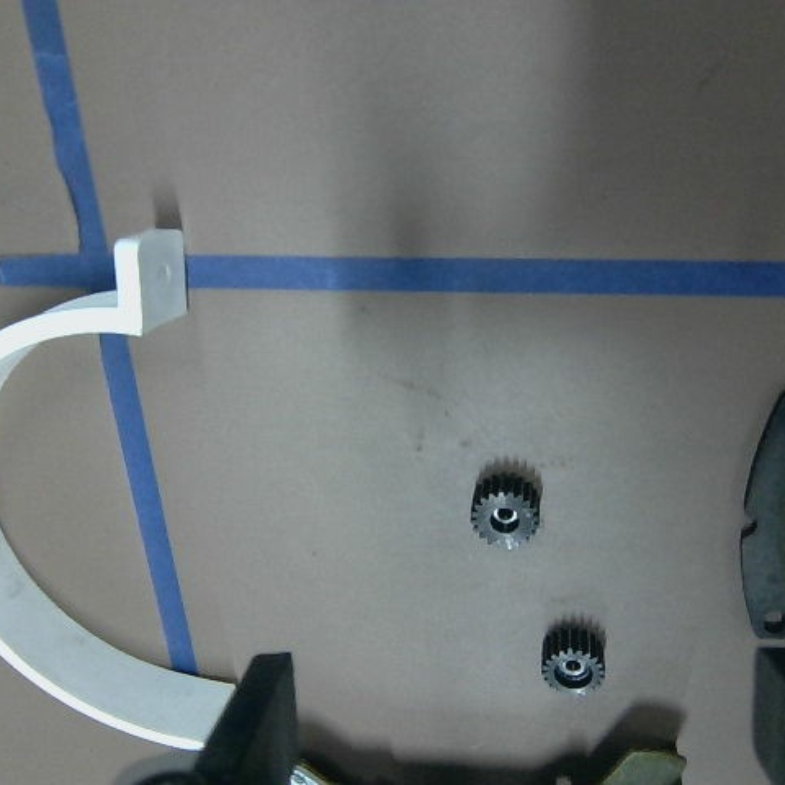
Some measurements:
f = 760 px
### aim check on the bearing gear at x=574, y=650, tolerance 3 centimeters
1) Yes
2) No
2

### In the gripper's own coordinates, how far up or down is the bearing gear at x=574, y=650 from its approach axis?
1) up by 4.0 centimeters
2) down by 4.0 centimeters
2

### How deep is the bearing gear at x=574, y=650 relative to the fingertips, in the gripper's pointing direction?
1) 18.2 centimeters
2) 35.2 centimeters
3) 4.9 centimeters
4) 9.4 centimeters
4

